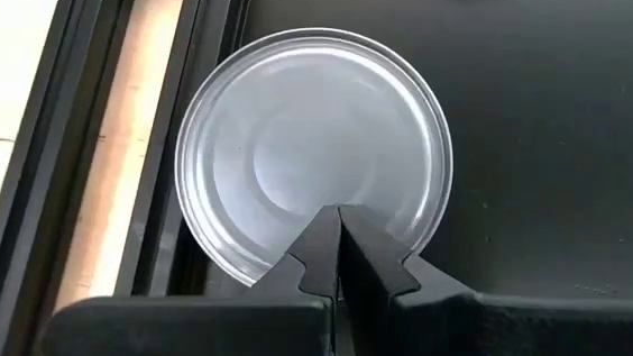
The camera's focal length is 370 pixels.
To center the silver-lidded can near (314, 148) on the gripper's axis, what sideways and vertical motion is required?

Correction is 0.8 cm to the left and 2.3 cm up.

